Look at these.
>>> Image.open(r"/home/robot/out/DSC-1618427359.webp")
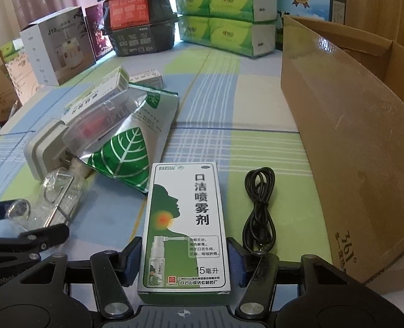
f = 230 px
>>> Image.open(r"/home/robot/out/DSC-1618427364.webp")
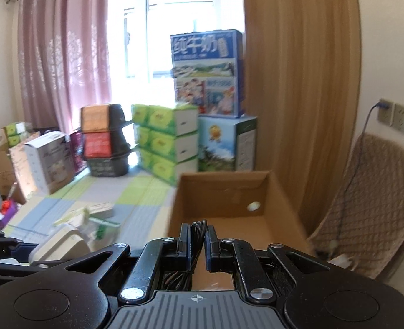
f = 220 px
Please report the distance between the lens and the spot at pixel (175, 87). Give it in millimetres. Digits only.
689
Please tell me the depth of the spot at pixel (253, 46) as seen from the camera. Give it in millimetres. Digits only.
661
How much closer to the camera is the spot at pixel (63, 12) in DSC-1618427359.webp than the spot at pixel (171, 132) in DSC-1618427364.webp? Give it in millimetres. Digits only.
225
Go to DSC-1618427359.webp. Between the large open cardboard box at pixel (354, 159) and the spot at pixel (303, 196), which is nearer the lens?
large open cardboard box at pixel (354, 159)
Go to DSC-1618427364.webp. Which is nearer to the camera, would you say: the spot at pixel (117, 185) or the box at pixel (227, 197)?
box at pixel (227, 197)
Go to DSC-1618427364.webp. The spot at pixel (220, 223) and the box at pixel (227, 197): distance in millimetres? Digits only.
67
